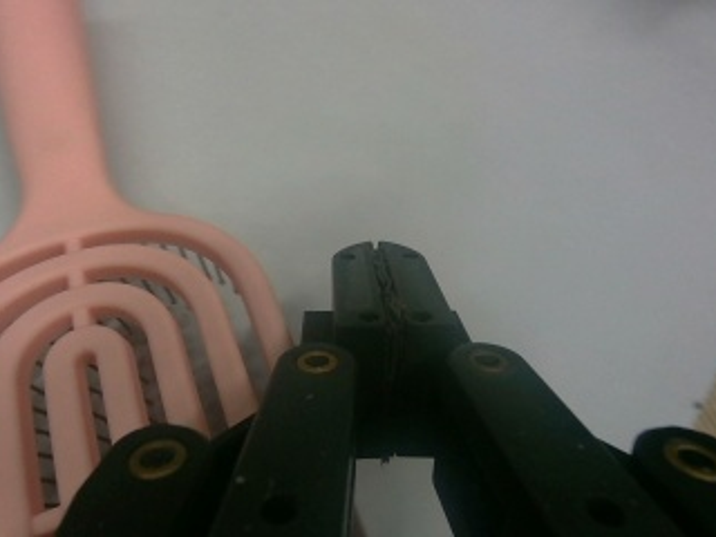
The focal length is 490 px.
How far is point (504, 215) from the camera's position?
15.9 centimetres

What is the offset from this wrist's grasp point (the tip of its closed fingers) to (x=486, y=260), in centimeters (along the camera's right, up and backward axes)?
(3.6, 1.0, -3.6)

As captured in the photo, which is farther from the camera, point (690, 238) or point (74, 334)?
point (690, 238)

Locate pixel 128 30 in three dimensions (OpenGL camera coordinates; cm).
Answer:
(-8.3, 8.6, -16.9)

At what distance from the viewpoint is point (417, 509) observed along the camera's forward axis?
115 mm

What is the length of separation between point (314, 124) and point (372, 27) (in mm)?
57

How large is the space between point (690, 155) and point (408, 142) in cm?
10.9

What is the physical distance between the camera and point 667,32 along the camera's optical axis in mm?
223

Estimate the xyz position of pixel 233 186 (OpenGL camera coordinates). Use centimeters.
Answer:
(-3.8, 2.5, -14.6)

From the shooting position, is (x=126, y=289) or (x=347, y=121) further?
(x=347, y=121)

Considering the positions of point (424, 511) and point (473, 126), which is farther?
point (473, 126)

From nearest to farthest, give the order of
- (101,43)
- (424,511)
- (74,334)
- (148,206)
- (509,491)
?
(509,491) < (74,334) < (424,511) < (148,206) < (101,43)

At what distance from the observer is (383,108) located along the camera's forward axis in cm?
17.2

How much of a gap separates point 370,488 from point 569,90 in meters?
0.16

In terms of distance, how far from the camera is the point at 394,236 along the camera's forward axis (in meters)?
0.15

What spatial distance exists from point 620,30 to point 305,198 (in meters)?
0.17

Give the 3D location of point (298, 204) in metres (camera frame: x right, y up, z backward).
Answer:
(-0.018, 0.019, -0.147)

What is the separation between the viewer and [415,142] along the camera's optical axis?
16.7 cm

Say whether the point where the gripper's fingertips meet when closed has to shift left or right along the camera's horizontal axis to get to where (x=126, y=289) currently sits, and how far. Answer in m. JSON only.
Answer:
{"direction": "left", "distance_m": 0.043}

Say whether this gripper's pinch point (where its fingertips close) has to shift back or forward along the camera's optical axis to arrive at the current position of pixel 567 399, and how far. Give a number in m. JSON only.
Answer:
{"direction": "forward", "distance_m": 0.021}

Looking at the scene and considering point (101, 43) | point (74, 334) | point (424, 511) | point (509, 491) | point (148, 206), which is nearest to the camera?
point (509, 491)

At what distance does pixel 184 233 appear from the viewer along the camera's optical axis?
9.6cm

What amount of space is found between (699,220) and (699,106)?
60 mm

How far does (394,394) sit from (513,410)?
2.3 centimetres

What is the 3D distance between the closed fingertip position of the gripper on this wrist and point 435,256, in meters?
0.04

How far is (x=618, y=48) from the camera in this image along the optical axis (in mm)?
212

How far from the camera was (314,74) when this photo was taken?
0.17 metres
